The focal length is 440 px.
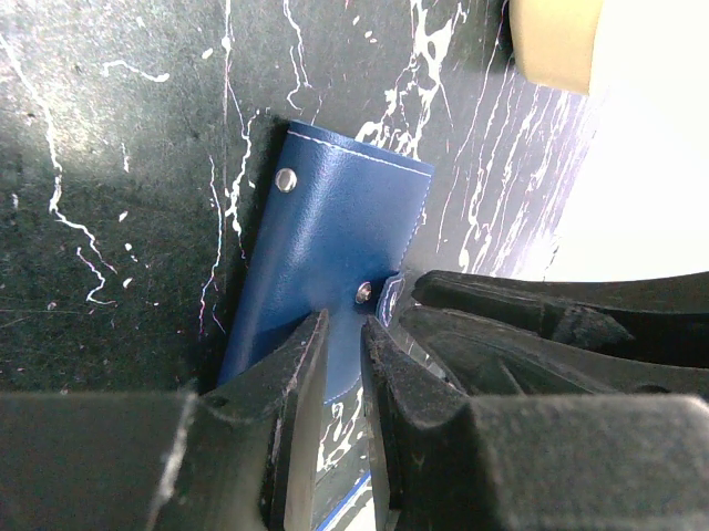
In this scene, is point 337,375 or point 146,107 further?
point 337,375

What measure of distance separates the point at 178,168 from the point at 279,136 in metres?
0.032

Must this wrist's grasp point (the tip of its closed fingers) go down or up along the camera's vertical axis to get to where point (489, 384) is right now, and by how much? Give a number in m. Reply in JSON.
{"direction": "down", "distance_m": 0.021}

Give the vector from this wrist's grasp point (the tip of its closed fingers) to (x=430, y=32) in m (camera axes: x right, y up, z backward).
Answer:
(0.033, 0.106, -0.010)

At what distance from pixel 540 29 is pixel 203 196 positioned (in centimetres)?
17.2

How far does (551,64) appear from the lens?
0.680ft

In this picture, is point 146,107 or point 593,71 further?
point 593,71

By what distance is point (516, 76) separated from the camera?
24.9 centimetres

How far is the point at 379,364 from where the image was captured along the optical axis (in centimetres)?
9.8

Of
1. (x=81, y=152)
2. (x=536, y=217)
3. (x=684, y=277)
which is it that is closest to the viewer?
(x=81, y=152)

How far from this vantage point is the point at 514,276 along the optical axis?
0.516 meters

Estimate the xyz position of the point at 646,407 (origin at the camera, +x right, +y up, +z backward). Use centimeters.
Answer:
(2.3, -1.1, -3.3)

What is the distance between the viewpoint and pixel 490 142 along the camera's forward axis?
260 mm

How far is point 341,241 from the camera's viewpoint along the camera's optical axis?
13.7 cm

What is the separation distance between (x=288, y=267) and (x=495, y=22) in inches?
6.34

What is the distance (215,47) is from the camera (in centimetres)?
9.5

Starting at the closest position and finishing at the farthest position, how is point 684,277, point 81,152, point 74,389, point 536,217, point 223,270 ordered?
1. point 81,152
2. point 74,389
3. point 223,270
4. point 684,277
5. point 536,217

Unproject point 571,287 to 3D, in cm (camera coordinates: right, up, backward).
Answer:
(8.1, -0.7, -15.6)

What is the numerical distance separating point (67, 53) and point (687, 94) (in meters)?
0.672

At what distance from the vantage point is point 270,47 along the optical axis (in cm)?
10.6

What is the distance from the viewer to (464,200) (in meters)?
0.266

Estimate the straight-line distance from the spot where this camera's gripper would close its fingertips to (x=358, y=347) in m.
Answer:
0.034

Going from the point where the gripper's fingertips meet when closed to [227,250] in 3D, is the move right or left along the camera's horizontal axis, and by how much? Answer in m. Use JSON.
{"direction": "left", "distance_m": 0.032}

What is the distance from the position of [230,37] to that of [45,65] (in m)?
0.039

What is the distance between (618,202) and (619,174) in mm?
42

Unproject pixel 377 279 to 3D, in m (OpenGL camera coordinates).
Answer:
(0.012, -0.004, -0.167)

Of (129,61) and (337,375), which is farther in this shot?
(337,375)
